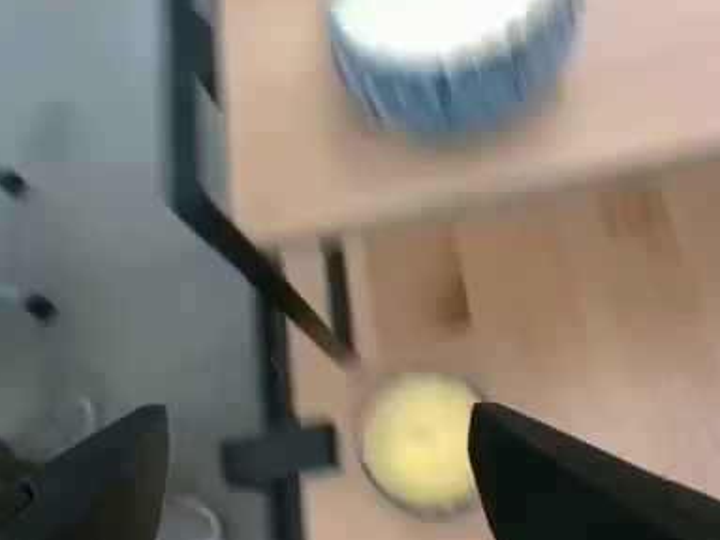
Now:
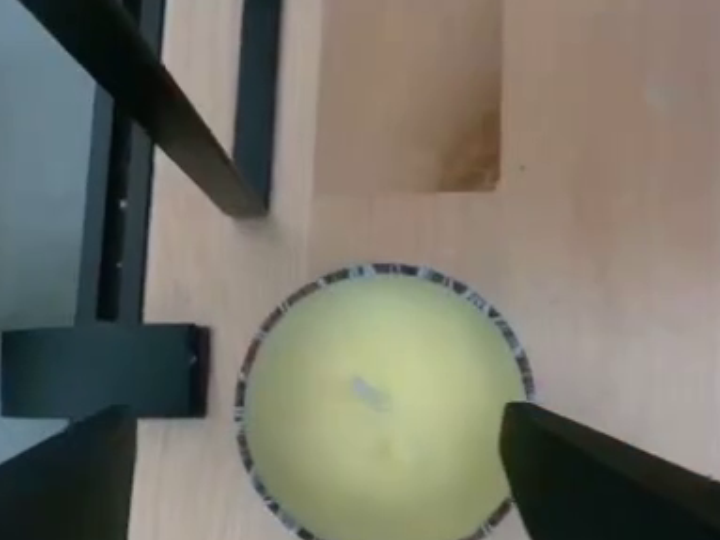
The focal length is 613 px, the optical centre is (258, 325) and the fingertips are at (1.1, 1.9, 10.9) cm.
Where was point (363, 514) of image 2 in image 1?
[430, 487]
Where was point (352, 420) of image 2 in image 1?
[417, 448]
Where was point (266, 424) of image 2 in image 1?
[375, 457]
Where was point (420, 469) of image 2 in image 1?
[451, 467]
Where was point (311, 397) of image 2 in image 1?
[393, 443]
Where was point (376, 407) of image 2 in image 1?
[427, 440]
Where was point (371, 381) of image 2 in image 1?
[420, 430]
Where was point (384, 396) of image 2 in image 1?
[427, 436]
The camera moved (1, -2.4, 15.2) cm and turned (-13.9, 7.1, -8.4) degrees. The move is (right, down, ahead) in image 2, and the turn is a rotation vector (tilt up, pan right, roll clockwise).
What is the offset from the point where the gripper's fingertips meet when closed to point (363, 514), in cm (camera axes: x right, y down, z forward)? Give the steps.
Same point in image 1: (430, 487)
Lens distortion: small
With the camera's turn undone = (430, 487) rotated by (13.9, -7.1, 8.4) degrees = (332, 349)
Disparity in y = 349 - 514 = -165 px
Pixels from centre = 349 - 325 = 24 px
Depth = (focal length × move down - pixels from centre × move ahead) / disparity = (613 × (-2.4) - 24 × 15.2) / (-165) = (-1471.2 - 364.8) / (-165) = -1836 / (-165) = 11.1 cm
Right of the camera = (x - centre x) × depth / focal length = (363 - 258) × 11.1 / 613 = 1.9 cm
Down from the camera = (y - centre y) × depth / focal length = (514 - 325) × 11.1 / 613 = 3.4 cm
From the fingertips = (right, down, depth) - fingertips = (1.9, 3.4, 11.1) - (1.1, 1.9, 10.9) = (0.8, 1.5, 0.2) cm
Between the fingers? maybe
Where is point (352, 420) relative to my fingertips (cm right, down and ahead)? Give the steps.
Same point in image 1: (417, 448)
Lens distortion: small
With the camera's turn undone = (417, 448) rotated by (13.9, -7.1, 8.4) degrees = (327, 312)
Disparity in y = 312 - 420 = -108 px
Pixels from centre = 312 - 325 = -13 px
Depth = (focal length × move down - pixels from centre × move ahead) / disparity = (613 × (-2.4) - (-13) × 15.2) / (-108) = (-1471.2 - (-197.6)) / (-108) = -1273.6 / (-108) = 11.8 cm
Right of the camera = (x - centre x) × depth / focal length = (352 - 258) × 11.8 / 613 = 1.8 cm
Down from the camera = (y - centre y) × depth / focal length = (420 - 325) × 11.8 / 613 = 1.8 cm
From the fingertips = (right, down, depth) - fingertips = (1.8, 1.8, 11.8) - (1.1, 1.9, 10.9) = (0.7, -0.1, 0.9) cm
Between the fingers? maybe
